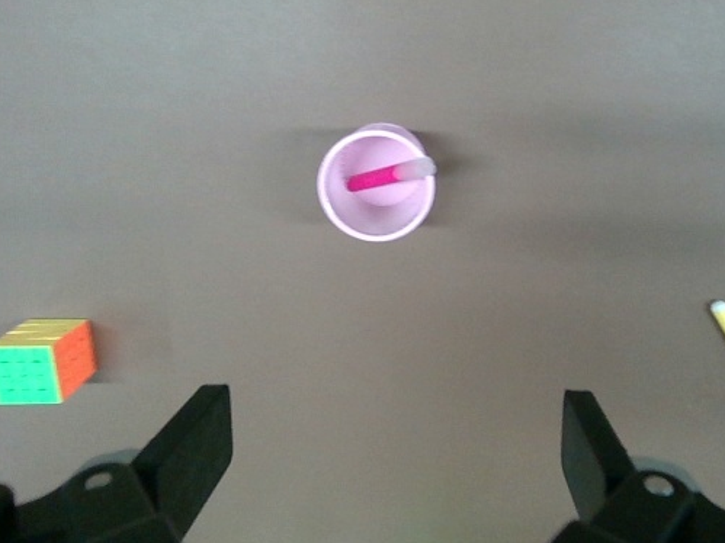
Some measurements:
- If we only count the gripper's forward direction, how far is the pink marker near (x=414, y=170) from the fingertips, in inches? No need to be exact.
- Estimated 11 inches.
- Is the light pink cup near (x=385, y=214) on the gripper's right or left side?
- Looks like left.
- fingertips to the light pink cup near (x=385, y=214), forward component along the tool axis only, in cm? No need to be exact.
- Approx. 36 centimetres.
